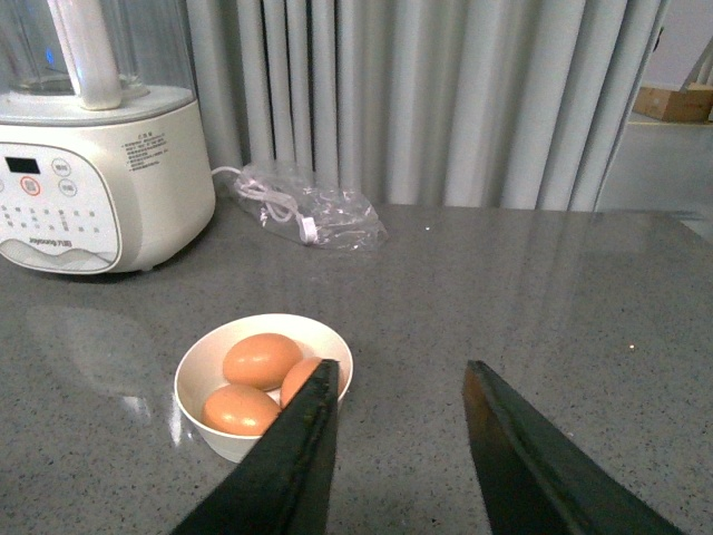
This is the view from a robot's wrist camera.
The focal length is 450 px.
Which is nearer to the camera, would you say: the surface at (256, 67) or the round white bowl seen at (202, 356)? the round white bowl seen at (202, 356)
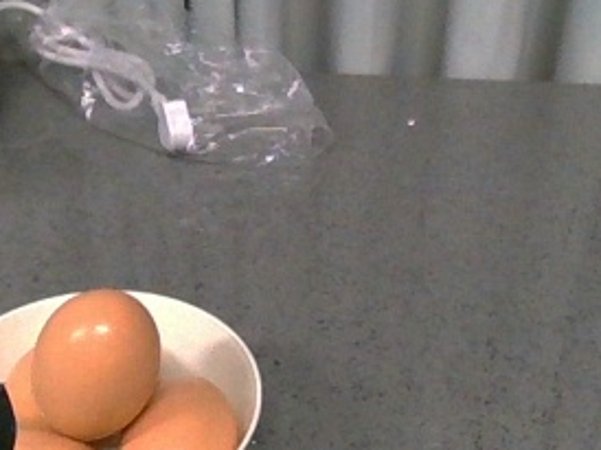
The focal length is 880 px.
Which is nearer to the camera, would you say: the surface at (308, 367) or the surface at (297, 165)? the surface at (308, 367)
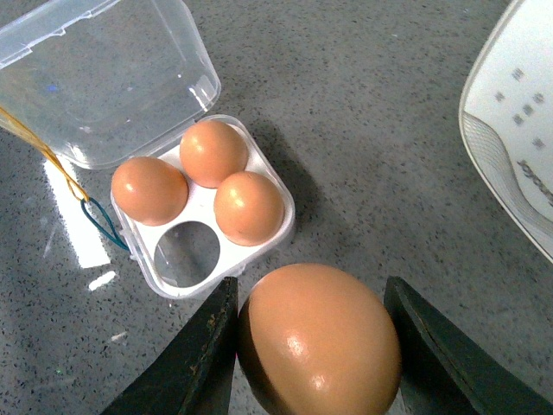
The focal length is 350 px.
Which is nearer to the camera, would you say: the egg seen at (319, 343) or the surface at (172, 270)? the egg seen at (319, 343)
